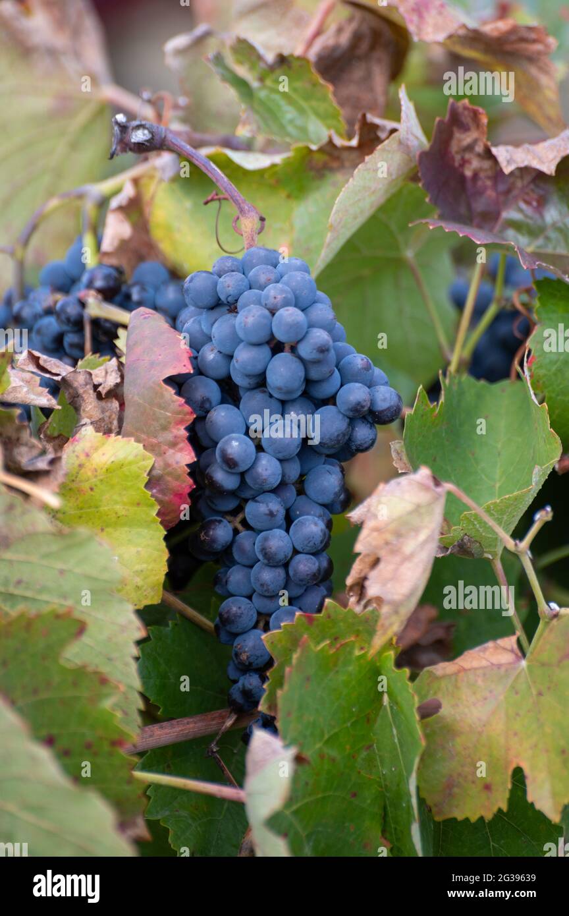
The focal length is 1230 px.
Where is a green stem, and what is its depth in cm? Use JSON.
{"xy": [465, 317], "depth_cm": 57.1}
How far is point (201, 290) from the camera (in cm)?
46.0
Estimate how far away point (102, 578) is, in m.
0.411
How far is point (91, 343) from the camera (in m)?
0.527
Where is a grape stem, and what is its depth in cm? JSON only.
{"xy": [176, 143], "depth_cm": 49.3}
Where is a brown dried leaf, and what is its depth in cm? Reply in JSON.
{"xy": [395, 547], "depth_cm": 41.9}
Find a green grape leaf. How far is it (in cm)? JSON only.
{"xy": [345, 737], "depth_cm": 42.5}
